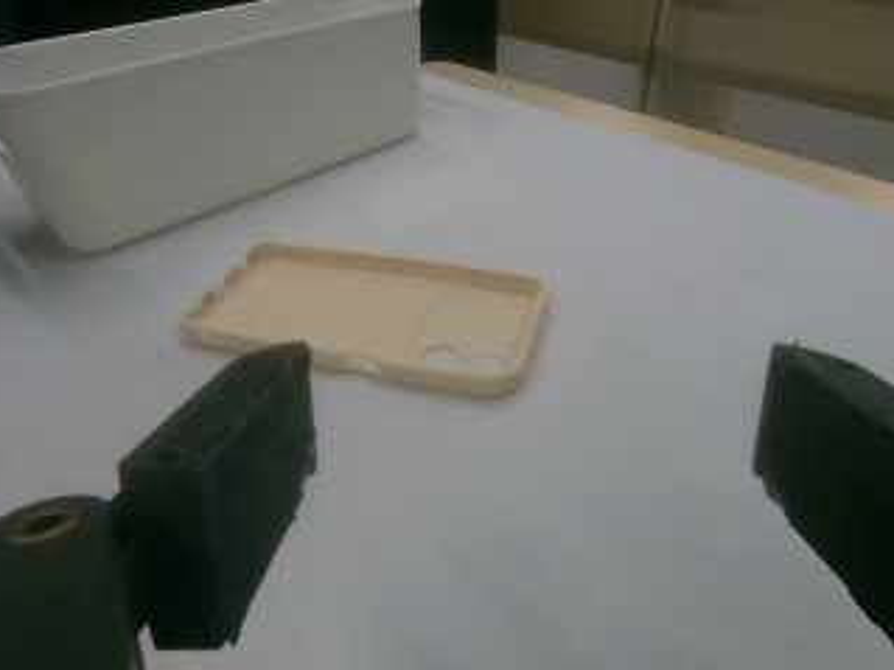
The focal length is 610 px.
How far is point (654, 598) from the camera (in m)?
0.19
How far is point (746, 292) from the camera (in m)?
0.31
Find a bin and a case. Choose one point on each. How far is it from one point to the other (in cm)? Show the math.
Bin: at (211, 119), depth ≈ 35.2 cm
Case: at (365, 309), depth ≈ 30.3 cm
Difference in the image plane ≈ 15.0 cm
Depth difference = 35.2 − 30.3 = 4.9 cm
Total distance = √(difference in the image plane² + depth difference²) = √(15.0² + 4.9²) = 15.8 cm
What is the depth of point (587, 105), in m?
0.60
